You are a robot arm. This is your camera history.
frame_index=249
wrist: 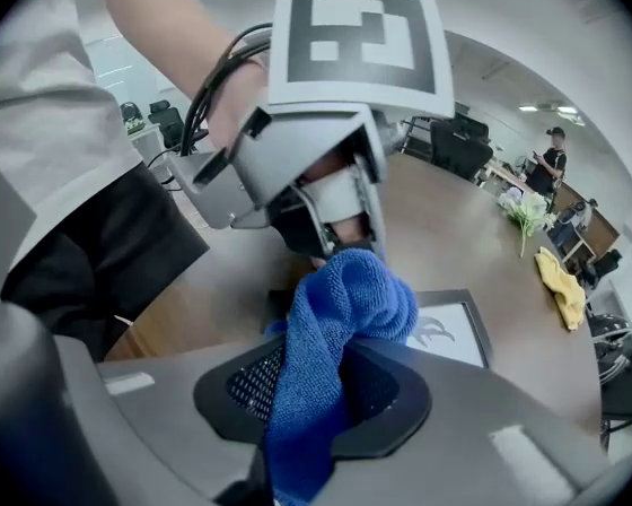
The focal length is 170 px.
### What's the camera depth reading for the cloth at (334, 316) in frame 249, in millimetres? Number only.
86

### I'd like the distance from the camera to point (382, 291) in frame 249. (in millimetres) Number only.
85

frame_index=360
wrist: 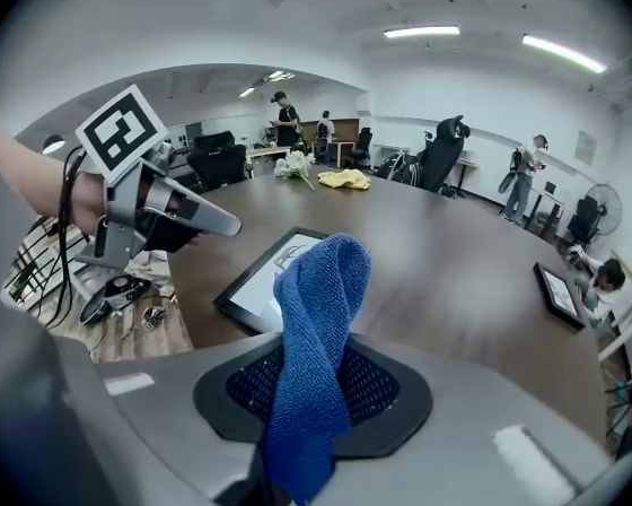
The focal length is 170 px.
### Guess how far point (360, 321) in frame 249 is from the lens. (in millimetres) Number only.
86

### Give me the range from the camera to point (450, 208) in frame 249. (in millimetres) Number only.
281

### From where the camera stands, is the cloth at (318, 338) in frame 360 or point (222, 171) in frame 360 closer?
cloth at (318, 338) in frame 360

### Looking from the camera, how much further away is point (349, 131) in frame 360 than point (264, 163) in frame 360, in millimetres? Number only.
877

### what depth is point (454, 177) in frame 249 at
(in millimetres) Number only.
422

